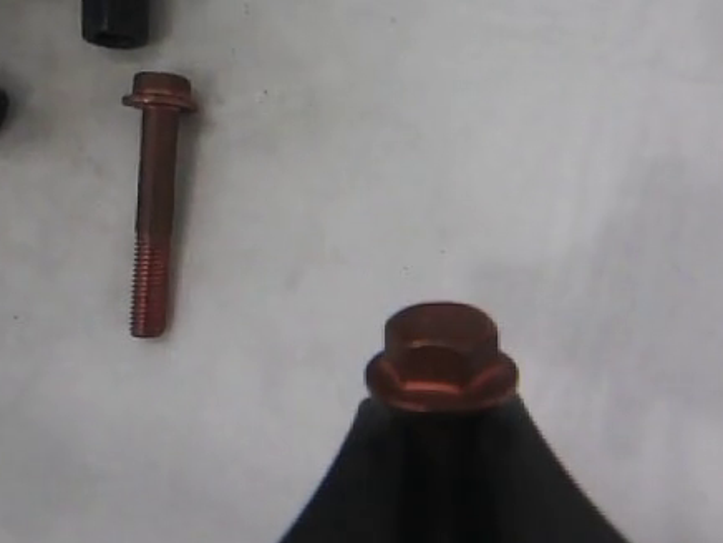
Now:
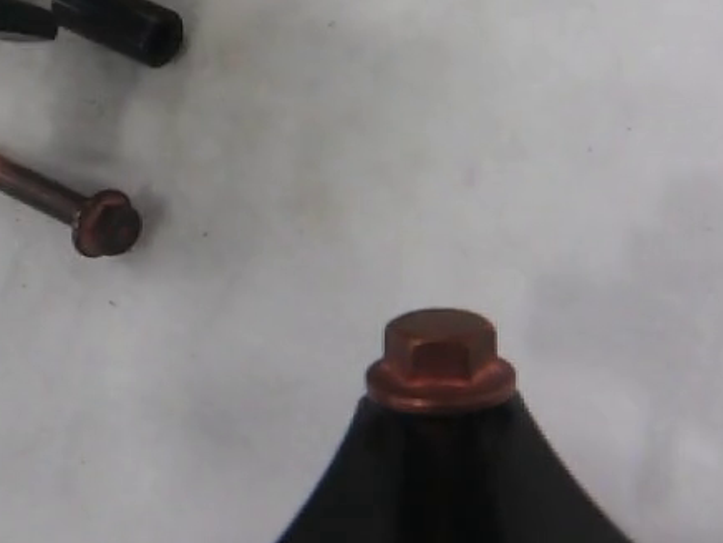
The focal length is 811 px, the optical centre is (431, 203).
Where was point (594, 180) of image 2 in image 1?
[408, 294]
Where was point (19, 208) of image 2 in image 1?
out of view
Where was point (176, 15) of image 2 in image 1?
[1, 91]
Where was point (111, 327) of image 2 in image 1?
out of view
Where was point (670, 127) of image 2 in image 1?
[481, 251]
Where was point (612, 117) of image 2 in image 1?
[429, 236]
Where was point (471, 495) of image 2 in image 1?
on the gripper
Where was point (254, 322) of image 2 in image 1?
[62, 411]
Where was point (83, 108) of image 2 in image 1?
out of view
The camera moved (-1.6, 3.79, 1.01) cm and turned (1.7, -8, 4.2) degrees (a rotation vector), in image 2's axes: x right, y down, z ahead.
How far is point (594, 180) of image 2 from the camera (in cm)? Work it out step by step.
Match in image 1: (408, 294)
Lens distortion: small
Corrected for the turn = (408, 294) rotated by (-1.7, 8, -4.2) degrees = (529, 316)
Parallax in y = 316 - 180 = 136 px
Pixels from centre = 316 - 203 = 113 px
Depth = (focal length * move down - pixels from centre * move ahead) / parallax = (811 * 3.79 - 113 * 1.01) / 136 = (3073.69 - 114.13) / 136 = 2959.56 / 136 = 21.8 cm
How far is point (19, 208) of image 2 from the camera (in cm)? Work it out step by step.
Match in image 1: out of view, so can't triangulate
Depth by eye ~ 24.9 cm
